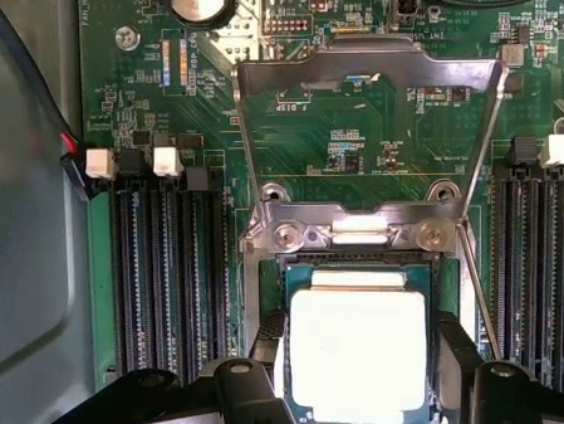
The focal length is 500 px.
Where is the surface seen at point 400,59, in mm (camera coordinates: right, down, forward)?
(25, -32, 102)

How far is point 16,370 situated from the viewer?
0.460ft

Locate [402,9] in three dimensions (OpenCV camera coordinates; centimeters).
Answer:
(3.6, -6.0, 14.1)

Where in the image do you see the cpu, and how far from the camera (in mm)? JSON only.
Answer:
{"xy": [358, 351], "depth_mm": 153}

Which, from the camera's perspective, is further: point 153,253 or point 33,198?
point 153,253

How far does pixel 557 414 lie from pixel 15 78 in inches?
5.90

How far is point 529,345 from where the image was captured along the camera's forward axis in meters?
0.158

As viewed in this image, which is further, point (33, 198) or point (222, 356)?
point (222, 356)

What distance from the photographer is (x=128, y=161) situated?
0.148 m

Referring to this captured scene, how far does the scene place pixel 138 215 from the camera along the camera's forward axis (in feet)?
0.541

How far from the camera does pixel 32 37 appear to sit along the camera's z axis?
142 mm

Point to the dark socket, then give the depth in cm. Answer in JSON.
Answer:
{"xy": [351, 256], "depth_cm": 15.9}

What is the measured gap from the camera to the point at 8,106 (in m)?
0.133

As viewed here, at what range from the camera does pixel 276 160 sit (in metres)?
0.161

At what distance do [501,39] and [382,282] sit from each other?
0.282 feet

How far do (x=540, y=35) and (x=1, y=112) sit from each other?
0.519ft

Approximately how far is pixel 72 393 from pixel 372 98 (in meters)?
0.136

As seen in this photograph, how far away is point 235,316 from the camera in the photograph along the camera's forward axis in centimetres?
16.8
